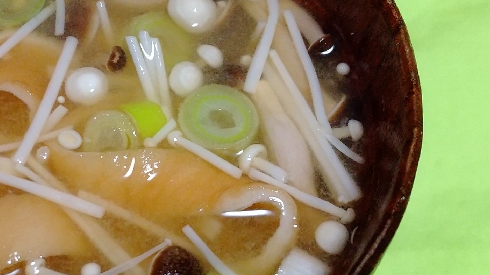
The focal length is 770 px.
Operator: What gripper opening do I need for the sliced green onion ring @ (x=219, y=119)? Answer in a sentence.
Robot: Width-wise, the sliced green onion ring @ (x=219, y=119) comes in at 13 mm.
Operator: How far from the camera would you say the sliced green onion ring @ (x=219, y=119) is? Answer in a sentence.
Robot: From the lens, the sliced green onion ring @ (x=219, y=119) is about 128 mm away.
